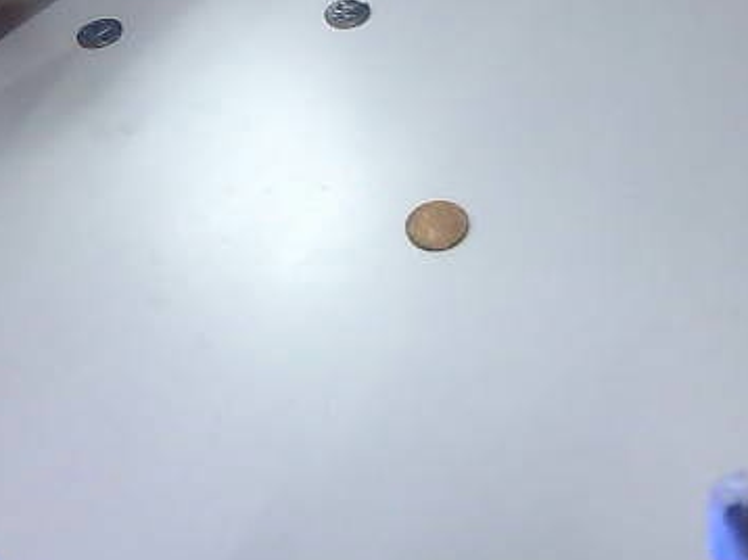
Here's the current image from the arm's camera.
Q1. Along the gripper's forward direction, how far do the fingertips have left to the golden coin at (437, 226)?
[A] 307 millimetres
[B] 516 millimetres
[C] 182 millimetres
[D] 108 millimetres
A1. C

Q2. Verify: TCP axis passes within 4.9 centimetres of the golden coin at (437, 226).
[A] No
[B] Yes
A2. A

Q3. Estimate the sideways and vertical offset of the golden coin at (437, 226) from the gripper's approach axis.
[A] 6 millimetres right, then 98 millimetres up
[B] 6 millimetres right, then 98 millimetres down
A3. B

